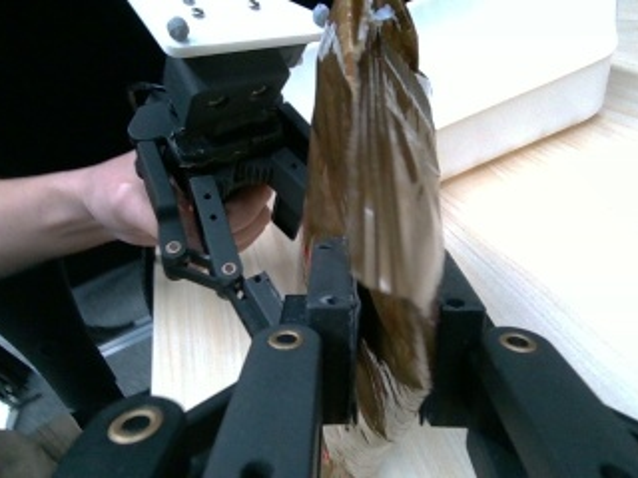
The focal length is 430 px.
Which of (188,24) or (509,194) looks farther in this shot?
(509,194)

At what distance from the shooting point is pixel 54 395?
1.26 meters

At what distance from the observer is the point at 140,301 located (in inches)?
53.77

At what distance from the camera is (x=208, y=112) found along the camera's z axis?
0.18 metres

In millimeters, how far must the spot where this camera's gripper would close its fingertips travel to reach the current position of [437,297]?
36

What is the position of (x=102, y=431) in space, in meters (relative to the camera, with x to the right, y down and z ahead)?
(-0.028, 0.025, 0.056)

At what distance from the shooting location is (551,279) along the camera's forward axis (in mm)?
221

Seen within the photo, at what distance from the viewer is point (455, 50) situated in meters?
0.39

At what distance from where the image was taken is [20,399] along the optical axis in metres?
1.27

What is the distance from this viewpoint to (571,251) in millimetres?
229

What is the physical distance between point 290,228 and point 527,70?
0.22m

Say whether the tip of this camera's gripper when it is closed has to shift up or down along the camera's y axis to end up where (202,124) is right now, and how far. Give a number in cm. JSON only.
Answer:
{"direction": "up", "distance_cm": 5.6}

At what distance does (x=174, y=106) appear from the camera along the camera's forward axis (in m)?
0.19

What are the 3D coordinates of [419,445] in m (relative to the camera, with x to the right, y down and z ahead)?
(0.043, 0.088, 0.183)

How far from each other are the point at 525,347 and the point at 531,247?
194 millimetres

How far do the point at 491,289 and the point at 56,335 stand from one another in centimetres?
44.2

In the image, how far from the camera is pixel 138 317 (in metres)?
1.33

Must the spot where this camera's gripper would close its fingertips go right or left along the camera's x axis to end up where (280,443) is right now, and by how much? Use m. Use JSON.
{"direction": "left", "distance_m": 0.017}

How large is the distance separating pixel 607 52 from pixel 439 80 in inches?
5.87

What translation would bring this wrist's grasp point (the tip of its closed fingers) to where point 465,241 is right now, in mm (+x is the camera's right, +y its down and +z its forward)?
(77, -5, 150)

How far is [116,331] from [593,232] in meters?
1.42

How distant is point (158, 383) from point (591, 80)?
0.34 meters

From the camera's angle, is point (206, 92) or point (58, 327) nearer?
point (206, 92)

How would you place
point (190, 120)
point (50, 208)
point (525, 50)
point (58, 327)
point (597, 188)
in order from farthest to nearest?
point (58, 327) > point (525, 50) > point (50, 208) > point (597, 188) > point (190, 120)

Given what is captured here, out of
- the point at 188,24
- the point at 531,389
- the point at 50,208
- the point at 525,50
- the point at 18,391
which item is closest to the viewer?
the point at 531,389

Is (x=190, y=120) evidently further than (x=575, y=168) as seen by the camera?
No

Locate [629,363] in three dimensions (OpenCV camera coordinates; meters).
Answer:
(0.131, 0.052, 0.177)
